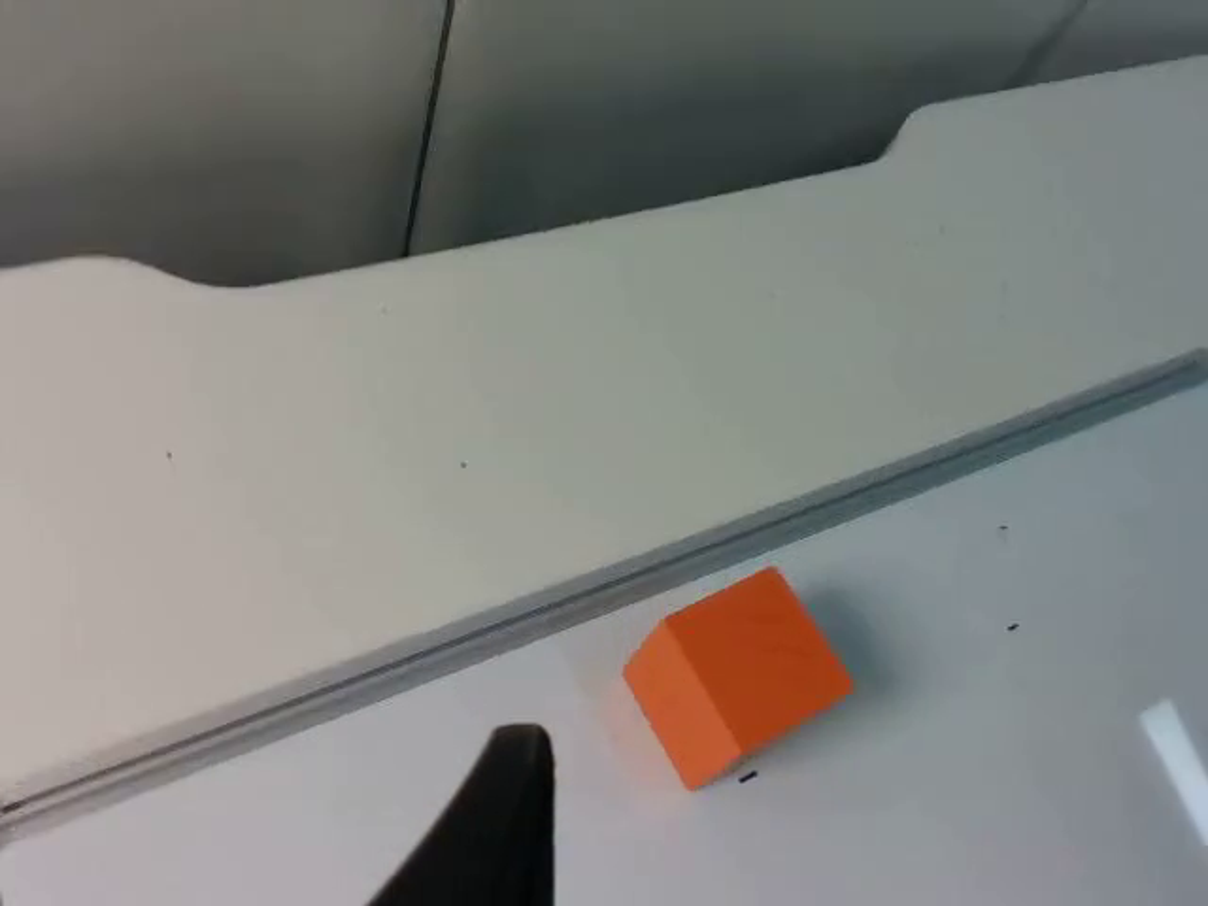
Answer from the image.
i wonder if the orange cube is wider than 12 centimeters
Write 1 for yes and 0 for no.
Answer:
0
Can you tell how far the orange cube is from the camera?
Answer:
37.7 centimeters
